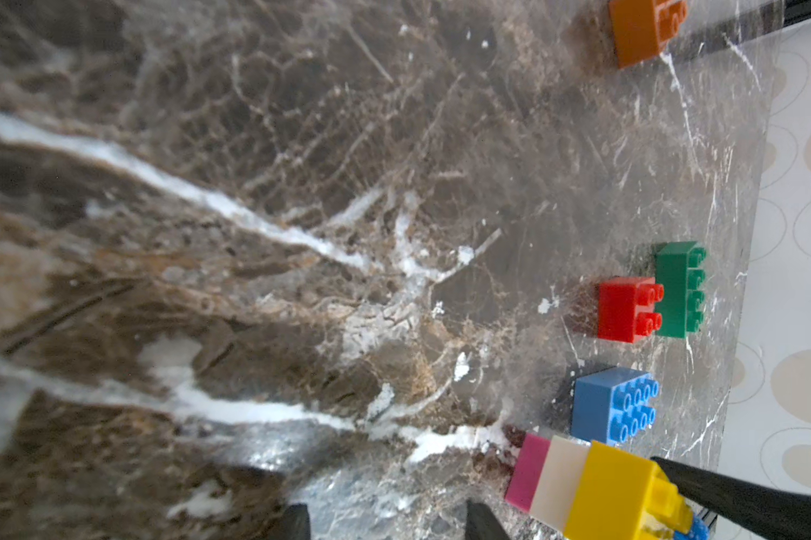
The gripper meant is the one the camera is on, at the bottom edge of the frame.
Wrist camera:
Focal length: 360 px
Query: What direction, left or right, puts the gripper in line with the blue brick at (615, 392)?
Result: right
Query: how far till the fingertips are even with the blue brick at (615, 392)
I need it in cm. Round it. Spell it out.
Result: nine centimetres
Query: Give the distance from the end effector fingertips to the yellow block at (626, 491). I need it in cm. Round it. Spell it out.
Result: eight centimetres
